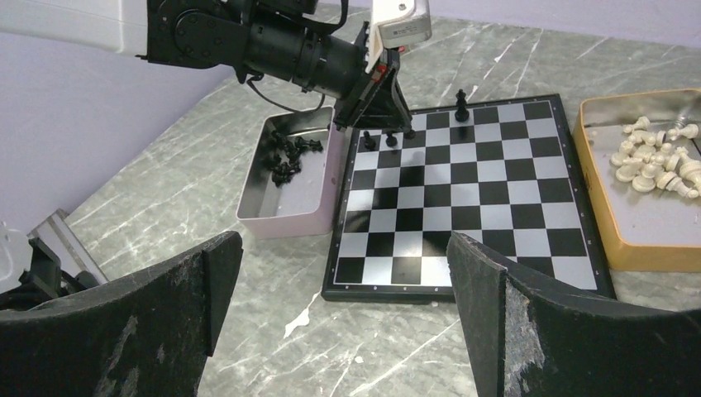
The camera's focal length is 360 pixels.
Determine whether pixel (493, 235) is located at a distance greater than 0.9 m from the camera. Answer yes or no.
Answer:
no
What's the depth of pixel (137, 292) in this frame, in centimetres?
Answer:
8.4 cm
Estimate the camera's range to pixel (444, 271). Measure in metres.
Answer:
0.370 m
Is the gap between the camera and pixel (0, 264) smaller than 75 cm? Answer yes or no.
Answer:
yes
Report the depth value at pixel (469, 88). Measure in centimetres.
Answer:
54.3 cm
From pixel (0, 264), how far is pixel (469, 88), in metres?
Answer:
0.593 m
